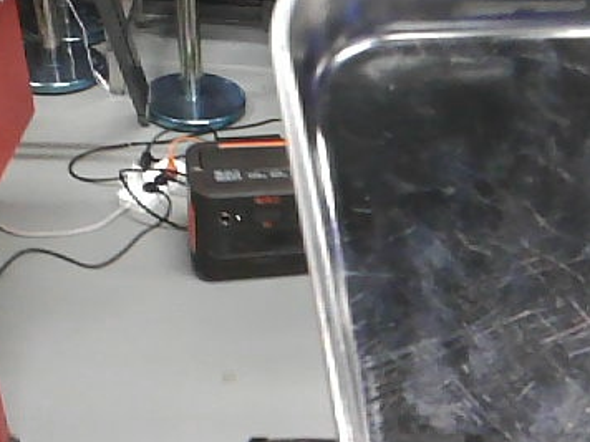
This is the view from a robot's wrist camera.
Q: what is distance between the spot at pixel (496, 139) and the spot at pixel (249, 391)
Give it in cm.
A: 123.3 centimeters.
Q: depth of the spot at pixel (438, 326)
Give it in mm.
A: 143 millimeters.
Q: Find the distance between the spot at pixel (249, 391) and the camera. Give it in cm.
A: 135.3 centimeters.
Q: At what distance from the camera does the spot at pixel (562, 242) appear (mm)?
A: 152 millimeters.
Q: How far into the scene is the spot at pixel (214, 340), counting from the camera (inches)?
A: 57.3 inches.
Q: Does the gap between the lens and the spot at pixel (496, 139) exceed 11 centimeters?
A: Yep.
